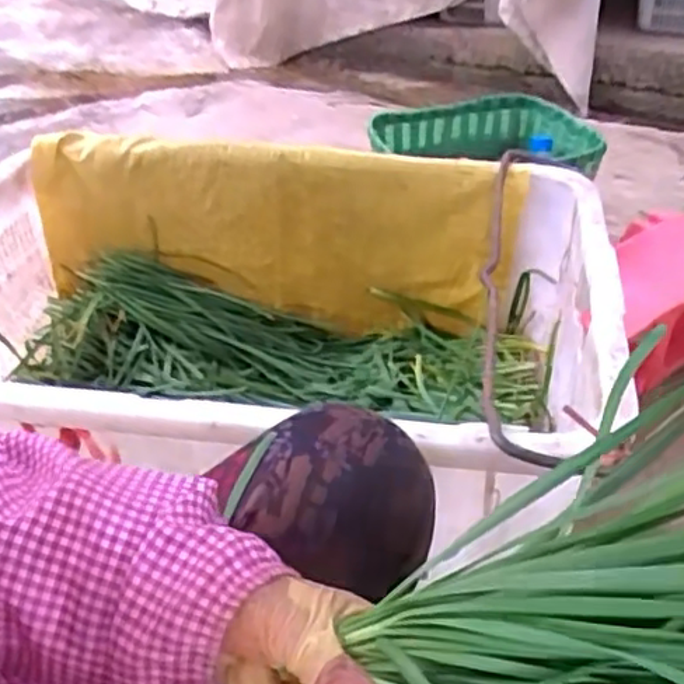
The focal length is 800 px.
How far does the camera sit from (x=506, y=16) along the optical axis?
224.8cm

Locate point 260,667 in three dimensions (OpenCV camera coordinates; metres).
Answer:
(-0.036, 0.143, 0.350)

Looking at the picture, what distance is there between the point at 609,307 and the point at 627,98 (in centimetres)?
191.9

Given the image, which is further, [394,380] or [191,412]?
[394,380]

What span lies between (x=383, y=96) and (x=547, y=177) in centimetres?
156.0

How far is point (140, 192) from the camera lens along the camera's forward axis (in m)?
0.984

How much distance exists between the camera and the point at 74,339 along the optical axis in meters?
0.941

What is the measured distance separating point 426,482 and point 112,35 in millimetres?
2378

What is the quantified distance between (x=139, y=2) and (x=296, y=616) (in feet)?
8.704

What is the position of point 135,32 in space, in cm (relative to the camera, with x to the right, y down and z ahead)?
(-64.1, -95.9, 250.2)

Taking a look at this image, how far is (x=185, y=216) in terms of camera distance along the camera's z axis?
3.256 ft

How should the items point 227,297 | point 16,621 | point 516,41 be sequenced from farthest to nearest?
point 516,41 > point 227,297 > point 16,621

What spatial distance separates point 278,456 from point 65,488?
0.414ft

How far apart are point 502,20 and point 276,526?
2.120 metres

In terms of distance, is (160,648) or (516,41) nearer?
(160,648)

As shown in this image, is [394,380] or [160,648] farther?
[394,380]

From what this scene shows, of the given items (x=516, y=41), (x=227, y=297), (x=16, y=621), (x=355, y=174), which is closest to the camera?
(x=16, y=621)

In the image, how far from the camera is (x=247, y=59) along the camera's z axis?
8.172 feet

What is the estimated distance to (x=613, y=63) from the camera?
2.315 metres

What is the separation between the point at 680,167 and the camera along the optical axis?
1.861 meters

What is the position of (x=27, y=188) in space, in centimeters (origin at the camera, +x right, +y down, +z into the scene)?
(-36.2, -17.6, 92.9)

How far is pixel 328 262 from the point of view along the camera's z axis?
0.992m

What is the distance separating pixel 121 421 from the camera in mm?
576
